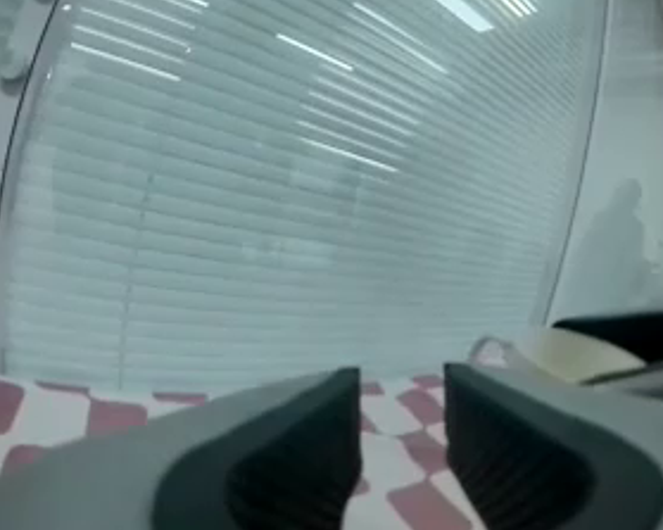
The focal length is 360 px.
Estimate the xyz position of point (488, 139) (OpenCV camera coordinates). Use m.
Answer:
(0.306, -0.243, 0.627)

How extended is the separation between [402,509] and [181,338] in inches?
13.22

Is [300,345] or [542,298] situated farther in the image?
[542,298]

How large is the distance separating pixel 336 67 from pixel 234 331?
0.40 meters

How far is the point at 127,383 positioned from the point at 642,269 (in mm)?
1940

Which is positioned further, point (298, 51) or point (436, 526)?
point (298, 51)

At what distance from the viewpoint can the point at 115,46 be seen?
33.2 centimetres

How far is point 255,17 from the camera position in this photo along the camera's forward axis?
38.7cm

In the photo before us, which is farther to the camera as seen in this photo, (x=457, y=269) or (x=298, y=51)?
(x=457, y=269)

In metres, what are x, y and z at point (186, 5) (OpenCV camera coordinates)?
(-0.184, -0.296, 0.348)

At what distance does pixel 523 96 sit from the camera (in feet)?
2.12

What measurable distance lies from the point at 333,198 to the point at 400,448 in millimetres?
363

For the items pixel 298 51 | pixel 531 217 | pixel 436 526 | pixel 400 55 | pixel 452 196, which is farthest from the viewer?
pixel 531 217

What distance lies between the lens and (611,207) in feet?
3.25

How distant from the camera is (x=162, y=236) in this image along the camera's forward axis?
0.43 m

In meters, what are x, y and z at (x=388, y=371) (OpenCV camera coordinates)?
(0.102, 0.201, 0.663)

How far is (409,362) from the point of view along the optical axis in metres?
0.69

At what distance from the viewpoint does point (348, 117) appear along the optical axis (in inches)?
19.18

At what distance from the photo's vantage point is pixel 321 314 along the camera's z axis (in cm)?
56.5

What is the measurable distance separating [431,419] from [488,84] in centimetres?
61.7

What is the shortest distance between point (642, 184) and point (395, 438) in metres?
1.44

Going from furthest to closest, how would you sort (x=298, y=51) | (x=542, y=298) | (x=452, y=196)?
1. (x=542, y=298)
2. (x=452, y=196)
3. (x=298, y=51)

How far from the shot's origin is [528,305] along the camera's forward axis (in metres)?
0.86
